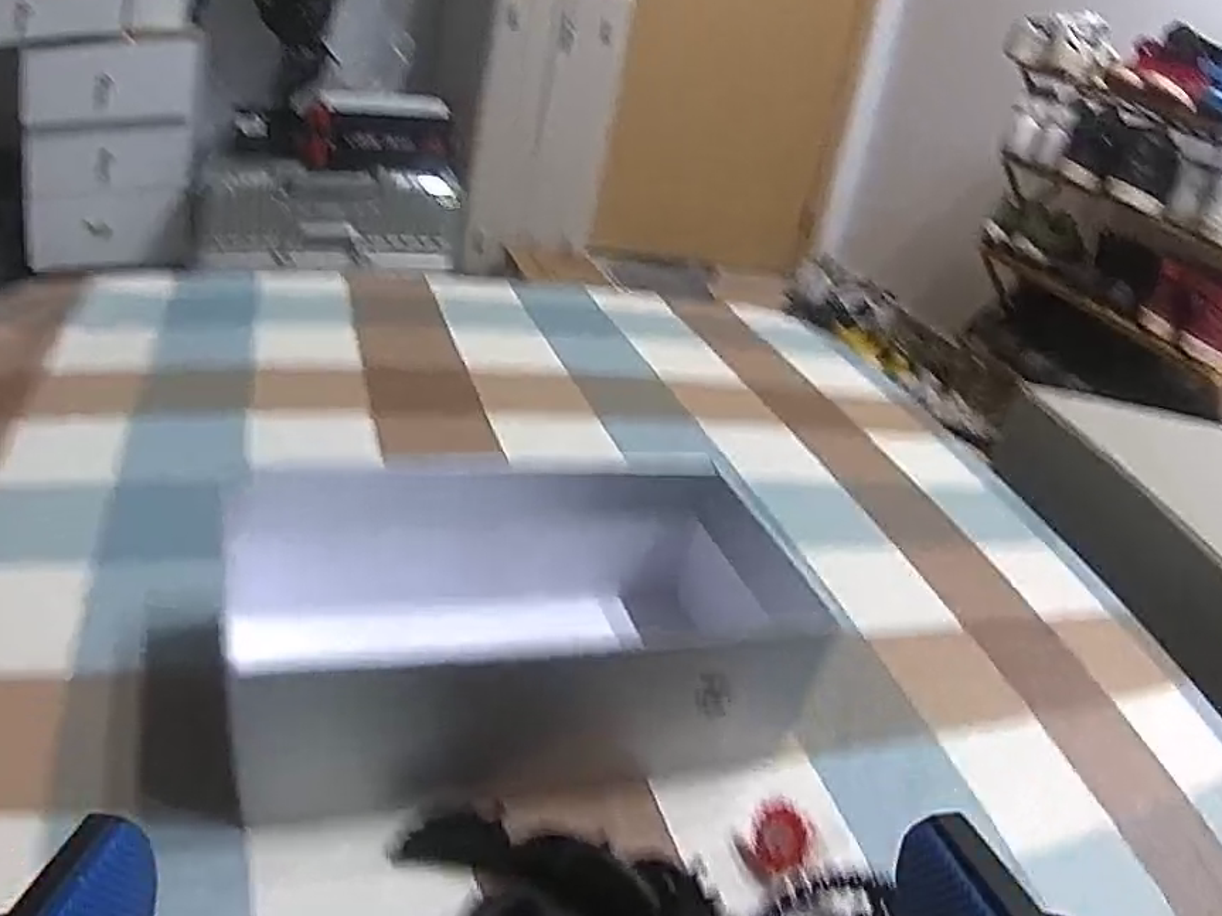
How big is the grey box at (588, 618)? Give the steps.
Real span: about 20.4 cm
Opposite edges: (222, 652), (821, 597)
Span in the image = sqrt((821 - 222)^2 + (652 - 597)^2) = 602 px
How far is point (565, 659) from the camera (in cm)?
22.7
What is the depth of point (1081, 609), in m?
0.411
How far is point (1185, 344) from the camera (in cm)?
112.5
